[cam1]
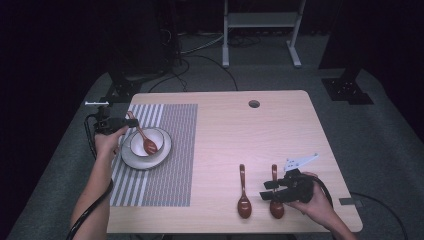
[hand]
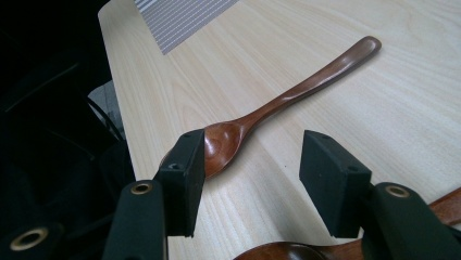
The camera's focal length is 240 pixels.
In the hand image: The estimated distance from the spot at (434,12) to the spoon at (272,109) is 5.3 inches.
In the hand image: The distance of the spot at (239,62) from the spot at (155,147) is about 4.4 inches.
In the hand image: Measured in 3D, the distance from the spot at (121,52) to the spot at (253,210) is 11.9 inches.
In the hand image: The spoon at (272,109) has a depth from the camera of 6.7 inches.
